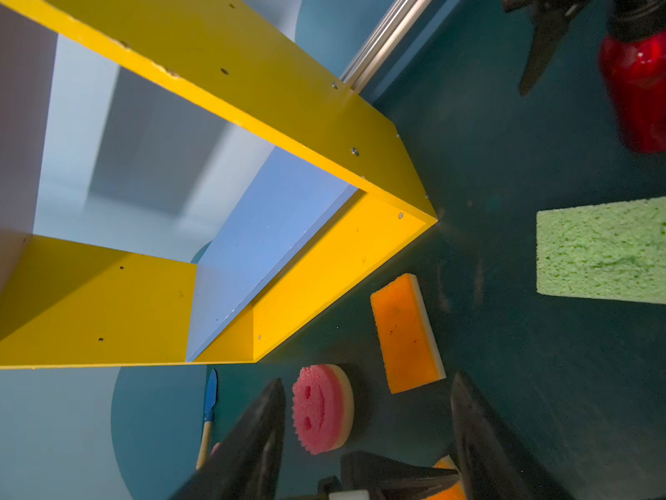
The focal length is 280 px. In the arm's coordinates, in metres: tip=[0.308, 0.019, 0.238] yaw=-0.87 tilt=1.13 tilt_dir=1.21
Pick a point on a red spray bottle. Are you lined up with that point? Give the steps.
Red spray bottle: at (652, 78)
Where the gripper would land if lowered straight down: (553, 374)
Gap right in the picture ~ 0.117 m
Gap up in the picture ~ 0.156 m
Picture right, in the arm's axes = (cos(yaw), sin(yaw)) = (cos(-0.87), sin(-0.87)) = (0.645, -0.764)
Picture up, in the arm's axes = (-sin(yaw), cos(yaw)) = (0.764, 0.645)
Move = gap right * picture right + gap up * picture up = 0.117 * (0.645, -0.764) + 0.156 * (0.764, 0.645) = (0.195, 0.011) m
Target = tip + move = (0.308, 0.019) + (0.195, 0.011) = (0.503, 0.030) m
Length of the move = sqrt(0.195**2 + 0.011**2) = 0.195 m
Lined up (within 0.02 m)? 0.195 >= 0.02, so no
